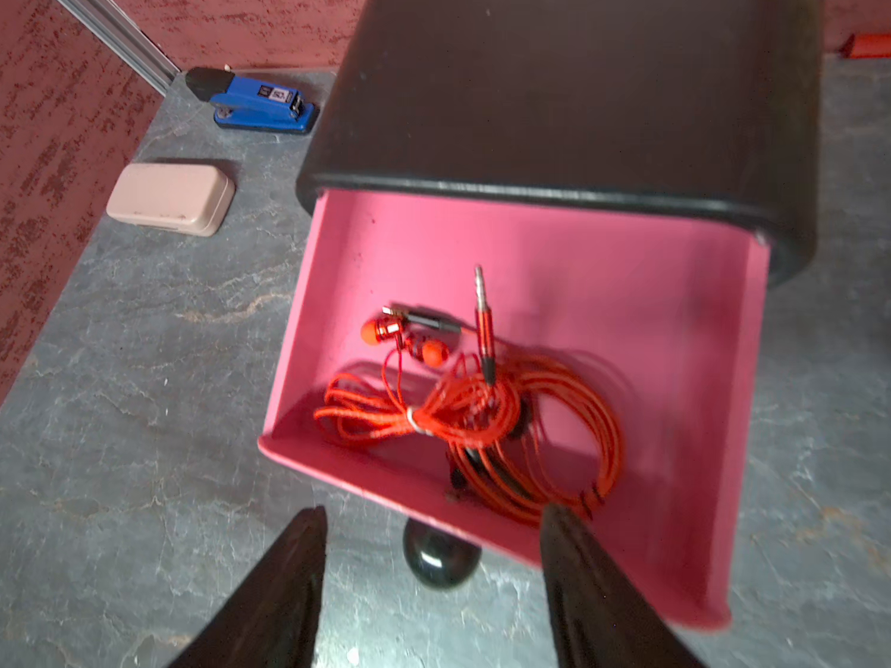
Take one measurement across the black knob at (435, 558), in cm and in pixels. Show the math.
Real size ≈ 2.6 cm
Edges: (403, 545), (471, 573)
Size in pixels = √((471 − 403)² + (573 − 545)²) = 74 px
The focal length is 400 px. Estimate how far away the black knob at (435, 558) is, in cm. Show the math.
Depth = focal length × real size / size in pixels = 400 × 2.6 / 74 = 14.1 cm
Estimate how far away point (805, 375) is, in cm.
24.2
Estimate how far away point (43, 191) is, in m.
0.525
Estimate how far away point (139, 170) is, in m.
0.482
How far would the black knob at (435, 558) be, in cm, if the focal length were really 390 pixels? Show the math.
Depth = focal length × real size / size in pixels = 390 × 2.6 / 74 = 13.7 cm
